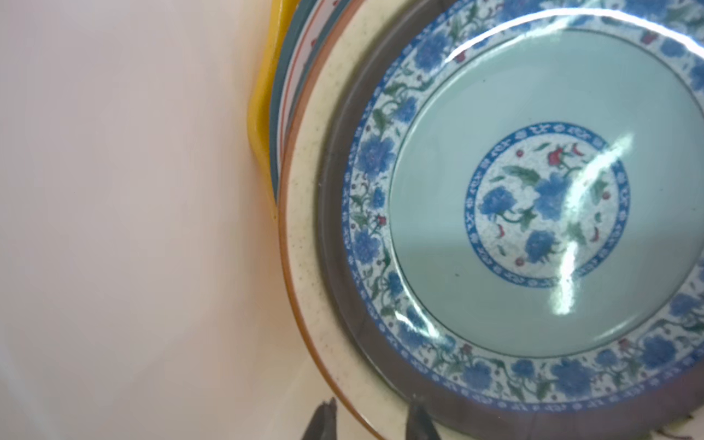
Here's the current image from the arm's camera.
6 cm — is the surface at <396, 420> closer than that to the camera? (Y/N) N
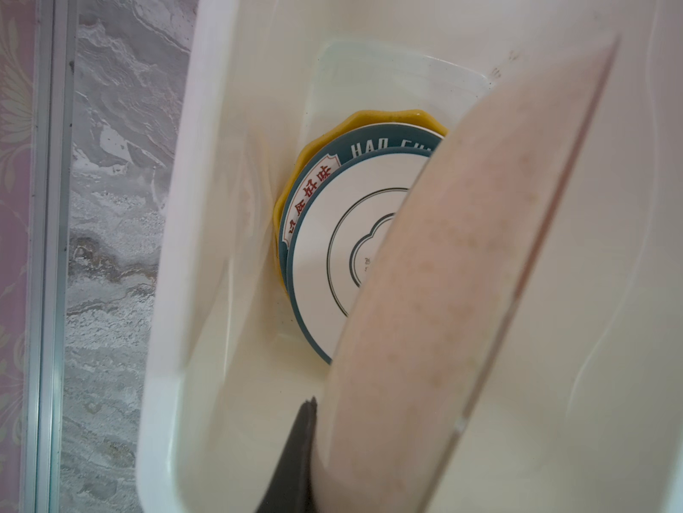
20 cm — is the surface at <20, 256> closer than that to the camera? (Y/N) N
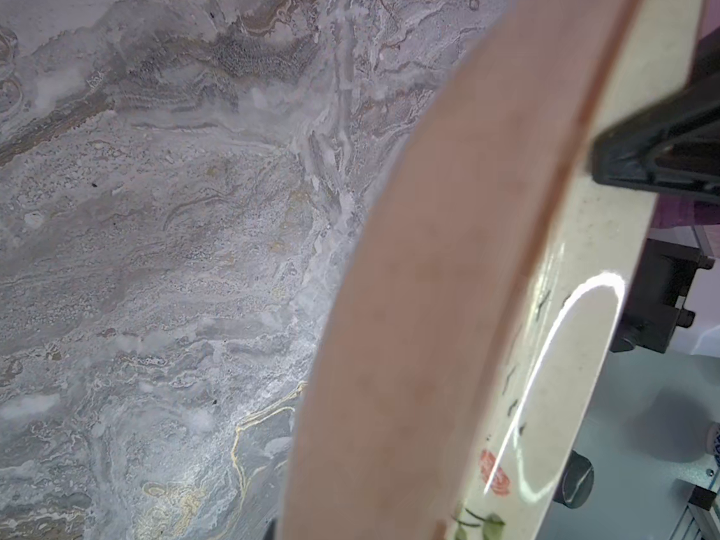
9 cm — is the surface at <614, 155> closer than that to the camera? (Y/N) N
